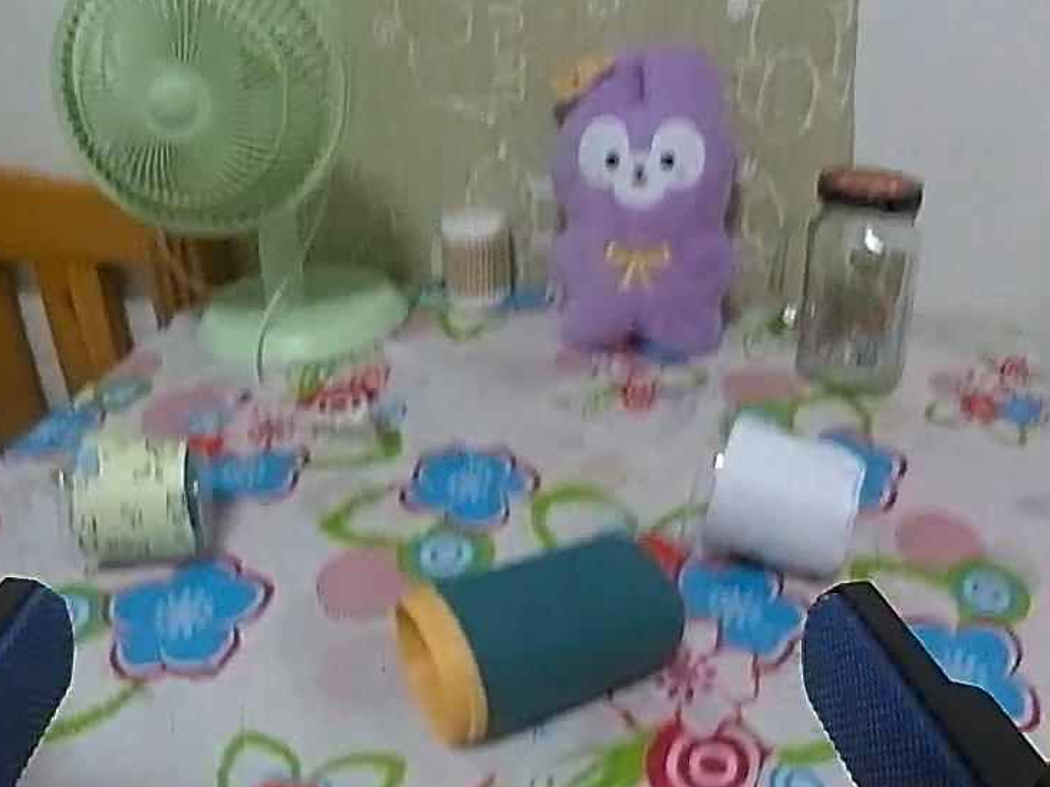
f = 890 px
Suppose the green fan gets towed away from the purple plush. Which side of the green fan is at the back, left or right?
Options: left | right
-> right
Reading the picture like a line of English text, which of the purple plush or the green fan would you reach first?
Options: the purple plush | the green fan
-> the green fan
